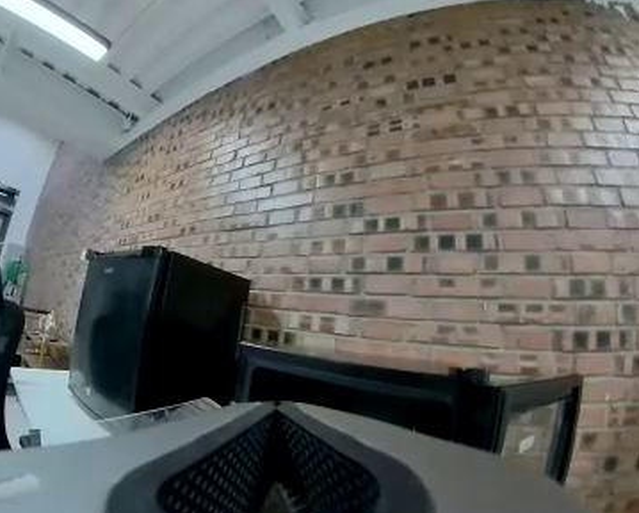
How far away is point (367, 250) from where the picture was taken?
0.771 metres

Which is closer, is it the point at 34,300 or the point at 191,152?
the point at 191,152

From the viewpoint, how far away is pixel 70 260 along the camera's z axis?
6.318 feet

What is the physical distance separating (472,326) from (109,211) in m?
2.335

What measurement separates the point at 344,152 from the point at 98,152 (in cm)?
271.5

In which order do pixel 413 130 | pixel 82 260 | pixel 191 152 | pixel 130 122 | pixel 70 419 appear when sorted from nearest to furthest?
pixel 70 419
pixel 413 130
pixel 191 152
pixel 82 260
pixel 130 122

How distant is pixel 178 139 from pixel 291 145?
3.027 ft

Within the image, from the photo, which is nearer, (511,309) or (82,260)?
(511,309)

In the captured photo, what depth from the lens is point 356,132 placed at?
903mm

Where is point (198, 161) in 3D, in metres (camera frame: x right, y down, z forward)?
(-0.622, -0.511, 1.282)

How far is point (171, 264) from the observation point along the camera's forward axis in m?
0.561

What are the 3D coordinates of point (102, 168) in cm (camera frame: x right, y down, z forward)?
(-215.2, -93.6, 212.9)

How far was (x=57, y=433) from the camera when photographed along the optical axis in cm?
35.3

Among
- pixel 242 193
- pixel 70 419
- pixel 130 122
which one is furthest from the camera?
pixel 130 122

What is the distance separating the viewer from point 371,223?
791mm

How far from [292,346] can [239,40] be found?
197.6 centimetres

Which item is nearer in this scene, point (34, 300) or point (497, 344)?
point (497, 344)

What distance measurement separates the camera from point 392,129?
850mm

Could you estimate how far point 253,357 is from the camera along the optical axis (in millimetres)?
414

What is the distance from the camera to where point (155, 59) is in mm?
1594

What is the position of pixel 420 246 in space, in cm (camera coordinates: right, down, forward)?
(27.3, -2.8, 71.3)

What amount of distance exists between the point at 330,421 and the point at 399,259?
2.211 feet

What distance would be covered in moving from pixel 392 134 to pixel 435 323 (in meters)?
0.596
